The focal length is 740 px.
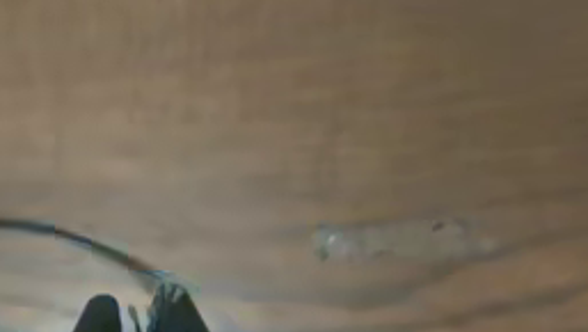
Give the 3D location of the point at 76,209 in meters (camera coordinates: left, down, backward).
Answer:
(0.110, 0.023, -0.370)

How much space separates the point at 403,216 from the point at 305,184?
4.7 cm

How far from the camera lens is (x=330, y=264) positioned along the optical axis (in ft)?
1.225

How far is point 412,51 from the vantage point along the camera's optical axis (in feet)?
1.223

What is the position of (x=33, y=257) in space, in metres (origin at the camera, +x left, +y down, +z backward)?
(0.133, 0.048, -0.370)

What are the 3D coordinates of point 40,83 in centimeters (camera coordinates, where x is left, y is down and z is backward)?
(13.1, -4.2, -36.9)

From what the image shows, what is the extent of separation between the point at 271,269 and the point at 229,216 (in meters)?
0.032

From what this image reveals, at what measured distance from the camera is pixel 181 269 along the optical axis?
0.372m

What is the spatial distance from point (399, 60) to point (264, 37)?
0.065m

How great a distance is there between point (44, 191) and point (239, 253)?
0.104 m

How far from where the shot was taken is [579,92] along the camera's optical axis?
0.375 metres

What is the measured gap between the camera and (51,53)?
0.369 meters

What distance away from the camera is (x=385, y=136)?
1.224 feet

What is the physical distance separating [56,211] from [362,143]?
156 millimetres

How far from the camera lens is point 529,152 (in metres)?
0.375

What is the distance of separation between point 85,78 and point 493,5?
0.200 metres

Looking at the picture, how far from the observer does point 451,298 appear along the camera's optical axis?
0.375m

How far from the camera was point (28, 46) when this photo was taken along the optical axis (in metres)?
0.368
